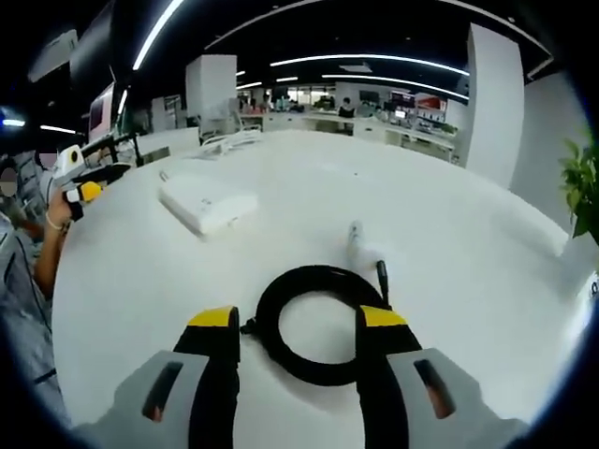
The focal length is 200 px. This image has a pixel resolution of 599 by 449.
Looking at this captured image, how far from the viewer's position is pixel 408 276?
19.0 centimetres

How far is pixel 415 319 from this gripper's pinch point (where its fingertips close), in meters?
0.104

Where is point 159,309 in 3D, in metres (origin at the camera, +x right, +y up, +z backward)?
(-0.133, -0.083, -0.143)

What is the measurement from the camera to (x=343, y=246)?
0.770 ft

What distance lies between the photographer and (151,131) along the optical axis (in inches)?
163.50

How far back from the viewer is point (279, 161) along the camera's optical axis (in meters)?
0.536

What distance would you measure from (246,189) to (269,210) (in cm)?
10.0

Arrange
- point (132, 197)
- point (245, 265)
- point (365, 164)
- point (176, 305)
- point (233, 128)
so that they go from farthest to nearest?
point (233, 128) → point (365, 164) → point (132, 197) → point (245, 265) → point (176, 305)

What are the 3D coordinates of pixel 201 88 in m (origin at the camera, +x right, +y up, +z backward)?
(-2.266, 3.186, -3.429)

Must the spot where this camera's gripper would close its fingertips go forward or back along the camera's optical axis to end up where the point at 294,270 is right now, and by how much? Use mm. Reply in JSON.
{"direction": "forward", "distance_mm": 34}

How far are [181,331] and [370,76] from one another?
575.9cm

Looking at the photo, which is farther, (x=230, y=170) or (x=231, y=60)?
(x=231, y=60)

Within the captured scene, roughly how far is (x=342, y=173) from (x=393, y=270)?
1.054 feet

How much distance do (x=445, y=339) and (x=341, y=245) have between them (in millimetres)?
164

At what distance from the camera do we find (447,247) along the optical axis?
0.230m

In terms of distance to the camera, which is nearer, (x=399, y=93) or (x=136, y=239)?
(x=136, y=239)

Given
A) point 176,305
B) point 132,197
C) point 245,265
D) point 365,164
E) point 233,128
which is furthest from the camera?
point 233,128

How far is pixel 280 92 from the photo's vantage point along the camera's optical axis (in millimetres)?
4713

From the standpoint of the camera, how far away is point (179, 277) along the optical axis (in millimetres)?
180

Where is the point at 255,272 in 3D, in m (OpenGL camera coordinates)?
(-0.043, -0.050, -0.195)

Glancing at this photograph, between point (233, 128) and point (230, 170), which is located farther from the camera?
point (233, 128)

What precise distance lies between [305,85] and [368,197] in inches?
218.20

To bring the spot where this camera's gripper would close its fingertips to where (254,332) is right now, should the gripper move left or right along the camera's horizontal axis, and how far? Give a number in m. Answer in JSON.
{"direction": "left", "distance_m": 0.046}

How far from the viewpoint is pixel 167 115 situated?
428.2 cm

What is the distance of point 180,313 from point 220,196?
0.167 m

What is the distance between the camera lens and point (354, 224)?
0.614ft

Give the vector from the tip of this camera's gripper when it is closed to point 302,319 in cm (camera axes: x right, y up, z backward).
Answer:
(-0.7, -2.4, -2.2)
